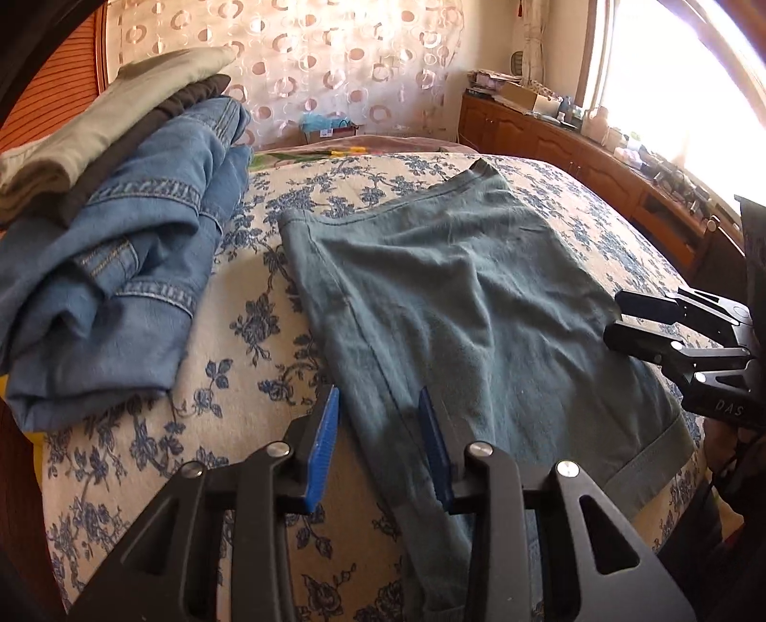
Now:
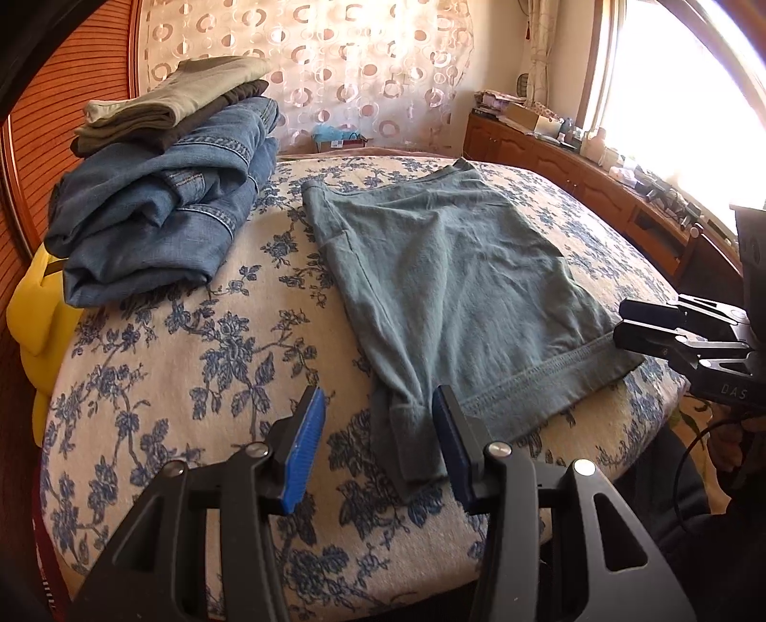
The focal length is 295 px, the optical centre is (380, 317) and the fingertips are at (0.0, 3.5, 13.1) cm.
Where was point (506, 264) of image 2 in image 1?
[557, 329]
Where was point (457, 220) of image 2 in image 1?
[491, 262]
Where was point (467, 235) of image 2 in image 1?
[508, 288]
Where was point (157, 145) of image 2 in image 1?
[58, 217]
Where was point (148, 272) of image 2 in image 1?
[93, 394]
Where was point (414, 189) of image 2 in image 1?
[429, 211]
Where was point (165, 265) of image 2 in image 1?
[109, 387]
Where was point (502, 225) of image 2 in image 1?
[545, 264]
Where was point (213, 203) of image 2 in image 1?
[157, 272]
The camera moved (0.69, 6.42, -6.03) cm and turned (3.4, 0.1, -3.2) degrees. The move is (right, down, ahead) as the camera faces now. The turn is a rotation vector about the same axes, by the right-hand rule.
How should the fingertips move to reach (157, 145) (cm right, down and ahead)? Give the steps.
Match in image 1: (58, 217)
Lens distortion: too large to triangulate
Depth ≈ 12.5 cm
Right of the camera ≈ -14.6 cm
Down from the camera ≈ -11.3 cm
Offset = (right, down, depth) - fingertips = (-14.6, -11.3, 12.5) - (0.0, 3.5, 13.1) = (-14.6, -14.8, -0.6) cm
Between the fingers? no
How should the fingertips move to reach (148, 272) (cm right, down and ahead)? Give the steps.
Match in image 1: (93, 394)
Lens distortion: too large to triangulate
Depth ≈ 14.6 cm
Right of the camera ≈ -15.1 cm
Down from the camera ≈ -3.0 cm
Offset = (right, down, depth) - fingertips = (-15.1, -3.0, 14.6) - (0.0, 3.5, 13.1) = (-15.1, -6.5, 1.5) cm
Between the fingers? no
